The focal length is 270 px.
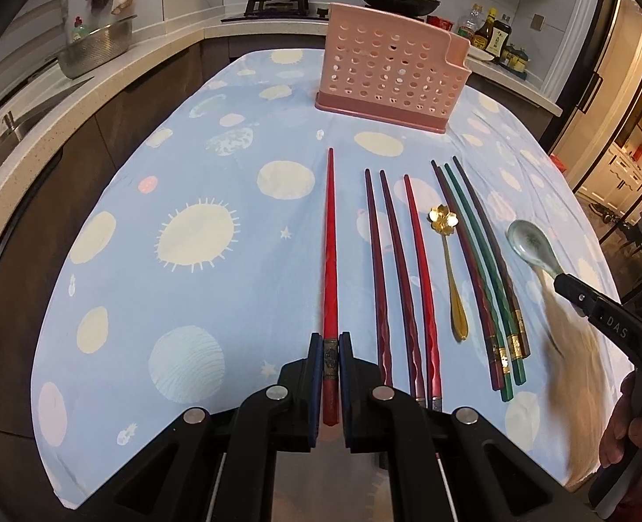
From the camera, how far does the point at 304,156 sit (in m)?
0.24

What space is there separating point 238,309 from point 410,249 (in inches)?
5.13

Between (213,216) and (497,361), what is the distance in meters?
0.23

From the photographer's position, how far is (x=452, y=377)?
146mm

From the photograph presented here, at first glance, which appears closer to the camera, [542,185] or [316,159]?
[316,159]

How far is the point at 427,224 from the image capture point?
0.22 m

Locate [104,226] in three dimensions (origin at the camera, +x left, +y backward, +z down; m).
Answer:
(0.190, -0.180, -0.032)

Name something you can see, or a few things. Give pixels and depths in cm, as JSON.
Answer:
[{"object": "bench", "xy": [110, 257], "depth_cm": 16.4}, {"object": "bright red chopstick", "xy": [330, 257], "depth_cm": 18.1}]

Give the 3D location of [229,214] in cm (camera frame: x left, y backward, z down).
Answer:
(7.0, -19.7, -3.6)

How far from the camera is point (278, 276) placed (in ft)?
0.57

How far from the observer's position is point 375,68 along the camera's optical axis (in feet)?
0.83

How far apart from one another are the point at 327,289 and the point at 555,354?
208 mm

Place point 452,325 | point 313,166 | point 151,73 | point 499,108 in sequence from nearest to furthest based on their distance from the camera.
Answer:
point 452,325 → point 313,166 → point 151,73 → point 499,108

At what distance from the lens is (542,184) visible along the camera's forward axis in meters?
0.31

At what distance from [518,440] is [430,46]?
0.38 m

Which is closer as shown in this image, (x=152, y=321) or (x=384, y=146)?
(x=152, y=321)

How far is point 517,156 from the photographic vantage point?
1.113 ft

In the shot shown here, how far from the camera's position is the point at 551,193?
29.9cm
